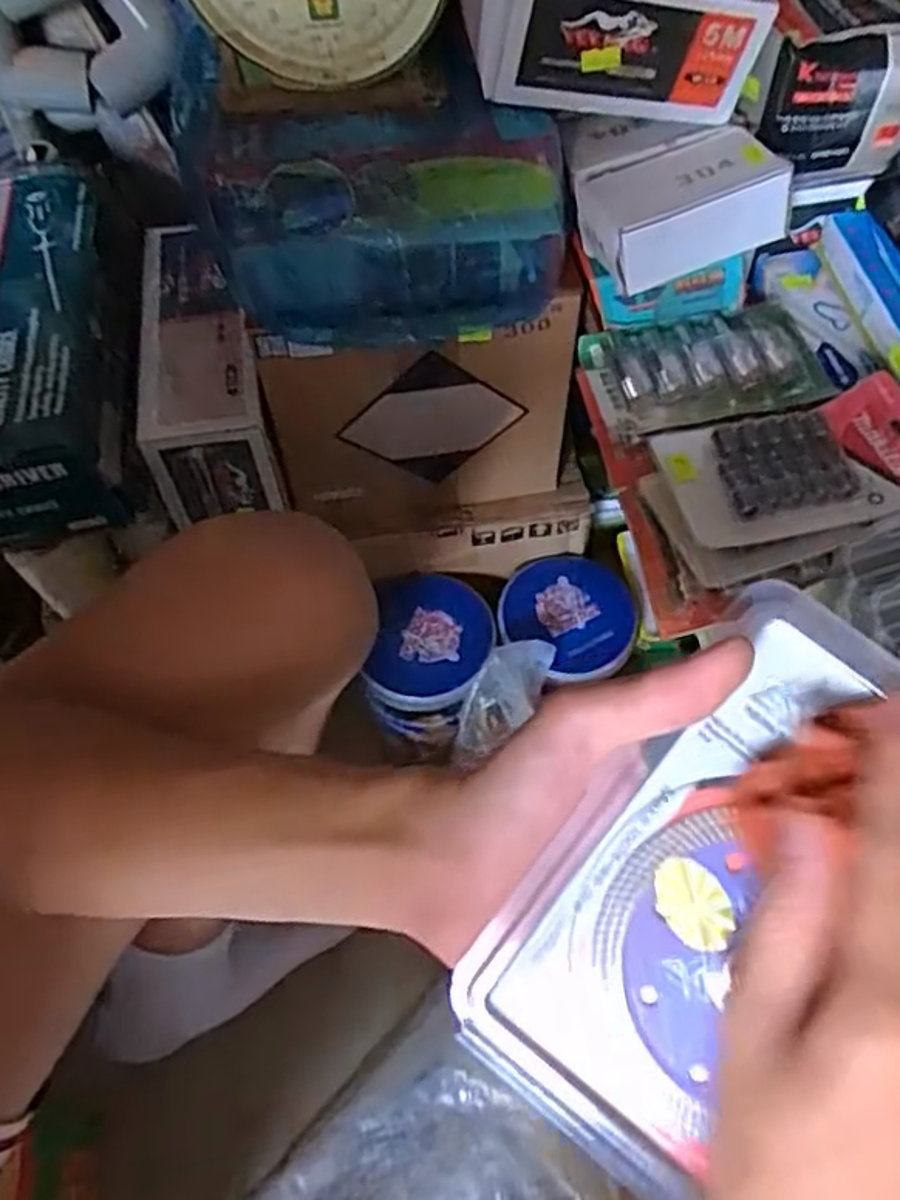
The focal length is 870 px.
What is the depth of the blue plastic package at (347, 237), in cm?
50.4
